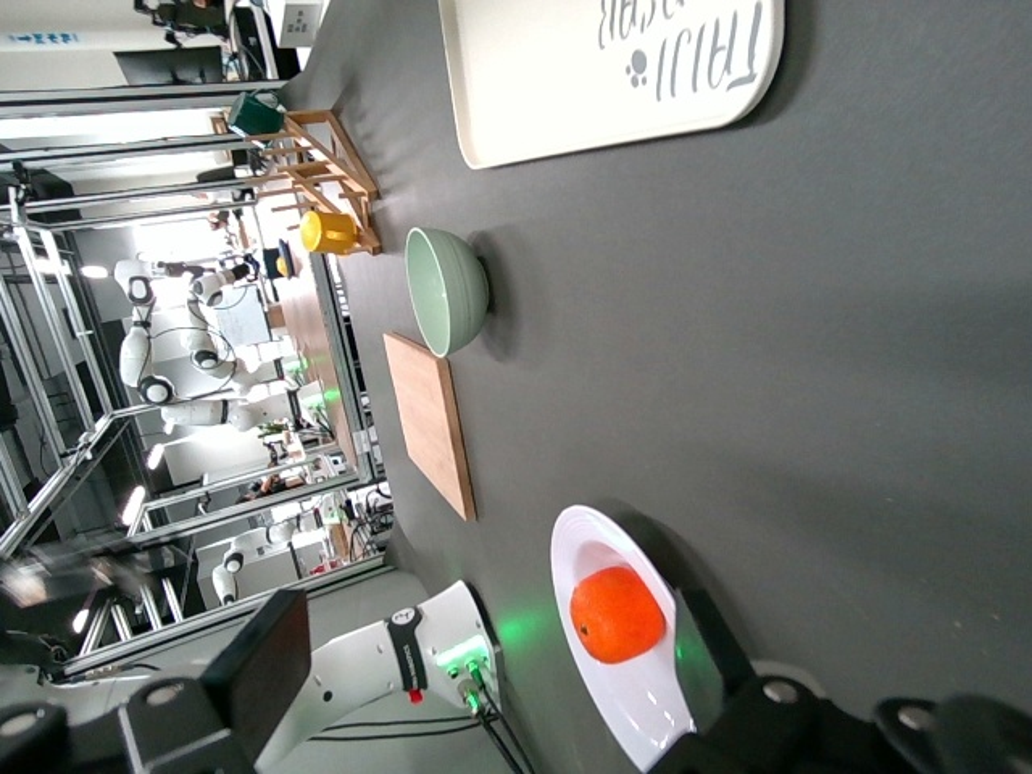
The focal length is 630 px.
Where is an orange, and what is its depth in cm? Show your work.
Pixel: (618, 613)
Edges: (594, 572), (636, 656)
Size in pixels = √((636 - 594)² + (656 - 572)²) = 94 px
True size ≈ 6.5 cm
Distance = focal length × true size / size in pixels = 630 × 6.5 / 94 = 43.6 cm
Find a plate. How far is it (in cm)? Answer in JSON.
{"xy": [644, 729], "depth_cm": 47.7}
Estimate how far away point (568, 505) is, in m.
0.58
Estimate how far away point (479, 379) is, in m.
0.72
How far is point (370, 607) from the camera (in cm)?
138.2
